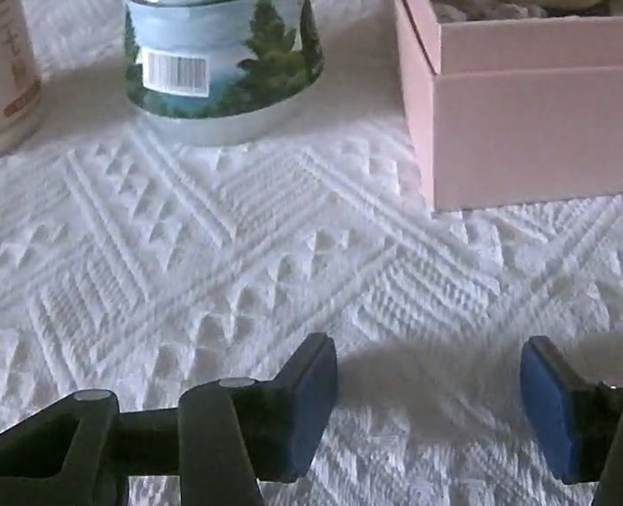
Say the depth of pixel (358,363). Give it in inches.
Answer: ~6.8 in
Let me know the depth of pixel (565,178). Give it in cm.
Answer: ~20.8 cm
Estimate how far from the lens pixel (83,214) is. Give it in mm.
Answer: ~235 mm
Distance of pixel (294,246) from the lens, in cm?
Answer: ~21.1 cm
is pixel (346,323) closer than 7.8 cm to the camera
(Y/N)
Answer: N
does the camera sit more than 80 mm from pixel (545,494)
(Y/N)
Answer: Y
